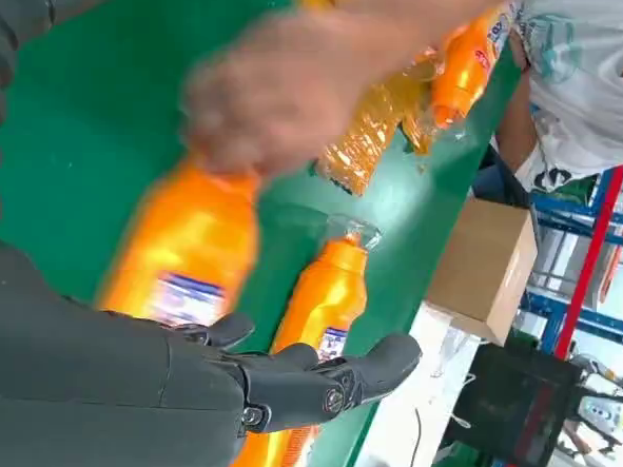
Is pixel 467,40 nearer the camera than pixel 175,10, or is it the reverse? -> pixel 175,10
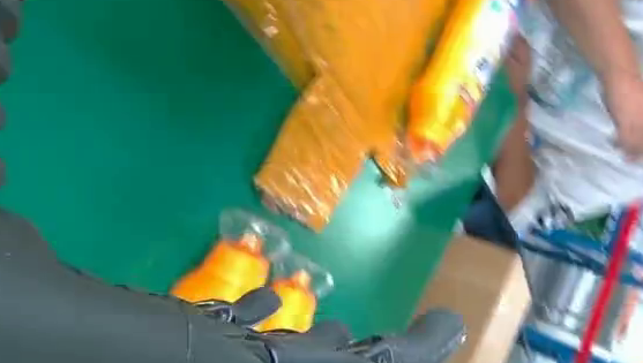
Is pixel 346,81 nearer the camera than pixel 92,54, or is it the reverse? -> pixel 92,54
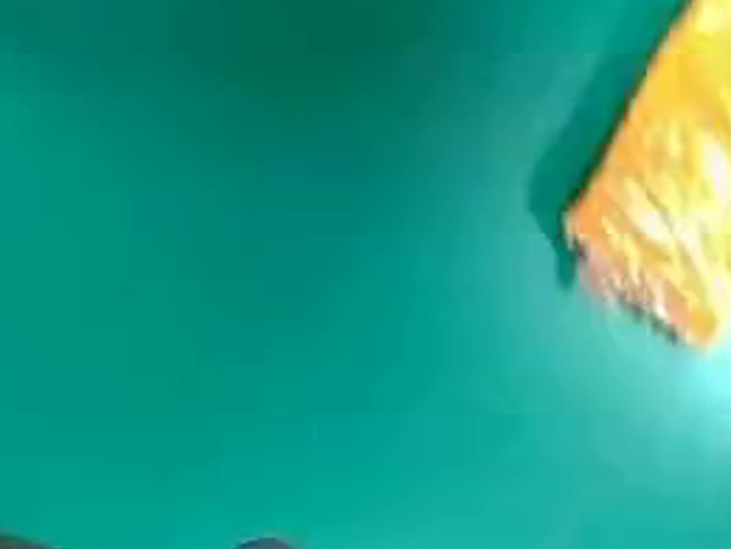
Is pixel 99,392 nearer the camera than pixel 555,409, or is it the reverse? -> pixel 99,392
